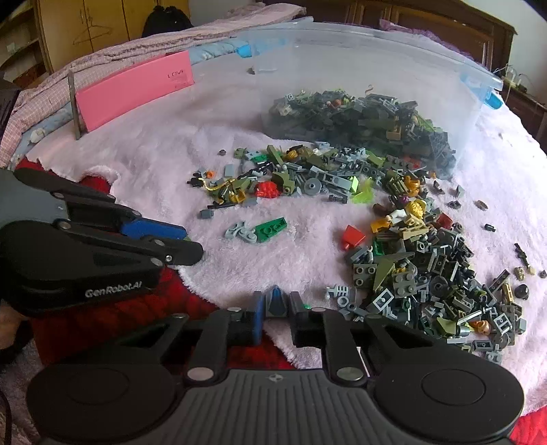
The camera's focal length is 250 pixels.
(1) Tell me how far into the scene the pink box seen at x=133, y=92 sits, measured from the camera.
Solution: It's about 0.428 metres away.
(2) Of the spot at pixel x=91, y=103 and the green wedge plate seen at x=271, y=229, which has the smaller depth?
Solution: I'd say the green wedge plate seen at x=271, y=229.
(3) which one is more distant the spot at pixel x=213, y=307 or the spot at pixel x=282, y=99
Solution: The more distant is the spot at pixel x=282, y=99.
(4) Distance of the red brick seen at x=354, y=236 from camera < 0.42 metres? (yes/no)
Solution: Yes.
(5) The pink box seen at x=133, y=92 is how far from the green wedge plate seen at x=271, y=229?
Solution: It's about 0.498 metres.
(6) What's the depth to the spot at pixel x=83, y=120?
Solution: The spot at pixel x=83, y=120 sits about 0.388 metres away.
